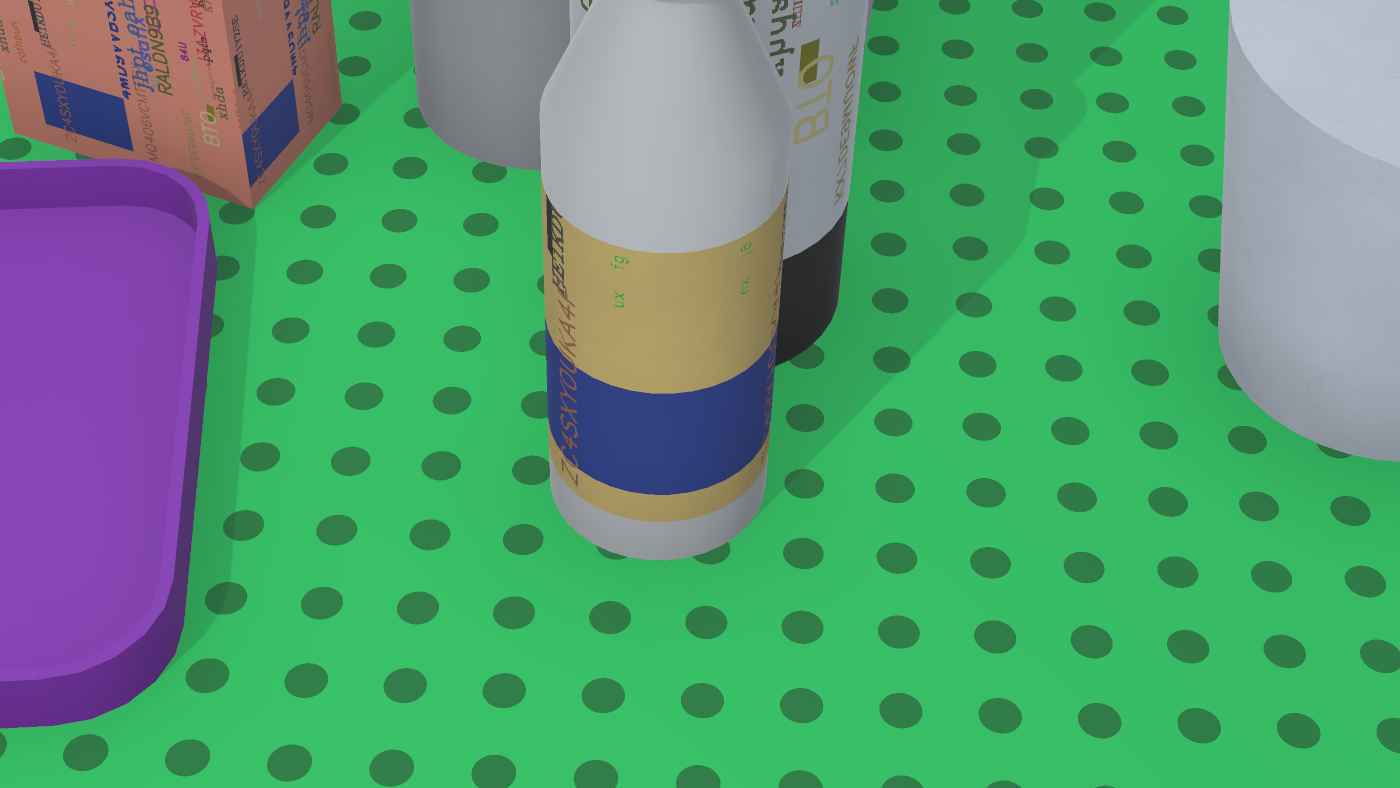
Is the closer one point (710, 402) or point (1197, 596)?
point (710, 402)

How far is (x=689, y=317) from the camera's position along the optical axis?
1.674ft

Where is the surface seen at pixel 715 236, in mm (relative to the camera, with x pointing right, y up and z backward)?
(3, 35, -495)

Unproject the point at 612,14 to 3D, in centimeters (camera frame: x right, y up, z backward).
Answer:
(-1.8, 8.0, -47.3)

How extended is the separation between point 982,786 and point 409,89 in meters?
0.30

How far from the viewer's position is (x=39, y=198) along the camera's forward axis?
0.65 metres

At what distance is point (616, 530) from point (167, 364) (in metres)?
0.14

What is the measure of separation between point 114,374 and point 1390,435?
13.44 inches

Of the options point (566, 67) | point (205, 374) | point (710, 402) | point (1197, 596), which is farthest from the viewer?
point (205, 374)

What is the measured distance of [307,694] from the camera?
539 mm

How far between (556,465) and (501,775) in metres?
0.09

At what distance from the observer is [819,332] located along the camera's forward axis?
62.7 cm

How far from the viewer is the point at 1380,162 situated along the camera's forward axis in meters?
0.52

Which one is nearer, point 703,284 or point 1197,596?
point 703,284

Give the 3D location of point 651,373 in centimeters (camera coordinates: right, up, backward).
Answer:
(-1.1, 0.5, -52.2)

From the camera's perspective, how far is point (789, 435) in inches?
23.72

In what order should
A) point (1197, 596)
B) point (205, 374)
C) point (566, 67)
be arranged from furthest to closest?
1. point (205, 374)
2. point (1197, 596)
3. point (566, 67)

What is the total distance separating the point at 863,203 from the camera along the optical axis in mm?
669

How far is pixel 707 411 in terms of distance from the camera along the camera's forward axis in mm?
535

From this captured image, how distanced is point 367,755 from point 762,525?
0.12 m

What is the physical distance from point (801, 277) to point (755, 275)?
9.0 centimetres

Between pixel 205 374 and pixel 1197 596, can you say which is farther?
pixel 205 374

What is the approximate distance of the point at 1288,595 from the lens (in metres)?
0.57
